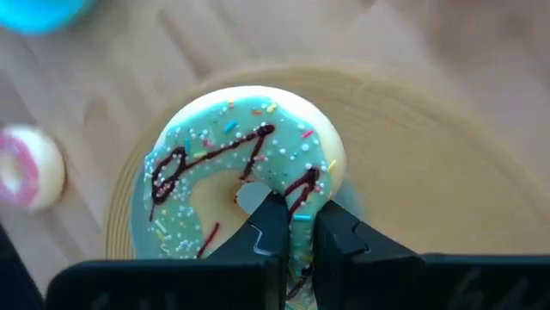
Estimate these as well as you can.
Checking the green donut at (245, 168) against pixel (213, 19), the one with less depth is the green donut at (245, 168).
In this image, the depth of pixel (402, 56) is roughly 16.6cm.
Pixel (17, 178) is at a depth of 26.5cm.
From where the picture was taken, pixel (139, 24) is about 22.6cm away.
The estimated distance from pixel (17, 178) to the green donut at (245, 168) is 29.1cm.
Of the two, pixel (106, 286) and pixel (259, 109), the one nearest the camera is pixel (106, 286).
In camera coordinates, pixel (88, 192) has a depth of 27.0cm.
